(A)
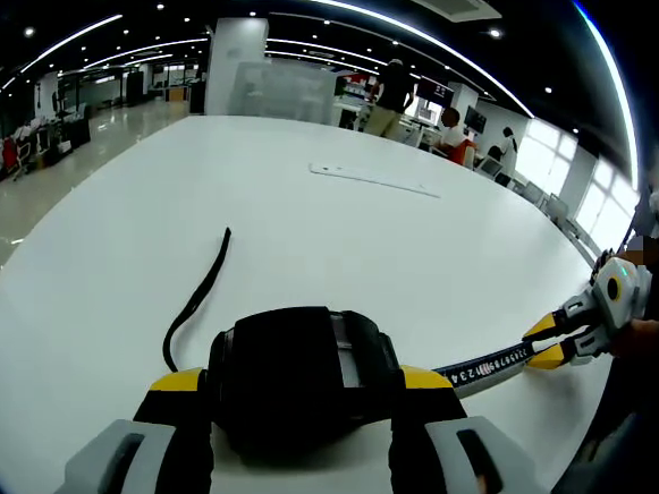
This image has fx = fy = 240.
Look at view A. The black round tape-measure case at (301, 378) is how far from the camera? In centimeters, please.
About 6.5 cm

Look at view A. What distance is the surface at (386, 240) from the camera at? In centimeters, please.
About 29.4 cm

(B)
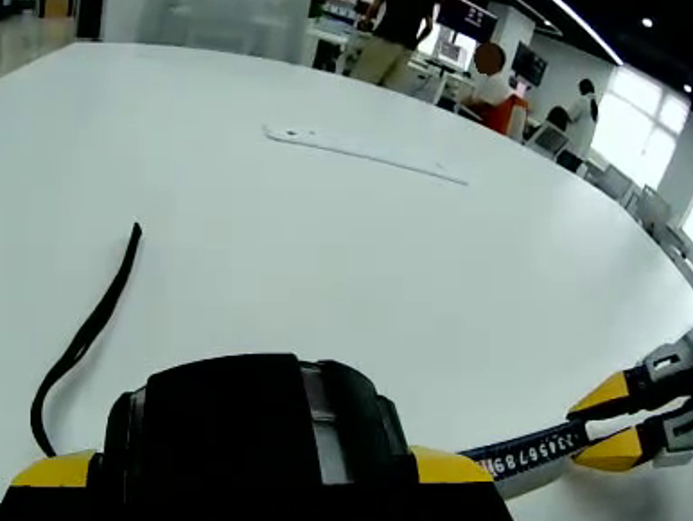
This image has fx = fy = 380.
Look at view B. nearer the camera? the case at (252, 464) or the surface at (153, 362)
The case at (252, 464)

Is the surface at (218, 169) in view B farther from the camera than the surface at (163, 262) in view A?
Yes

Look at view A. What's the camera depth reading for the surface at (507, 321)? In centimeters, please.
About 22.8 cm

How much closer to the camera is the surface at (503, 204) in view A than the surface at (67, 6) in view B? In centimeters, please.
268.4 cm

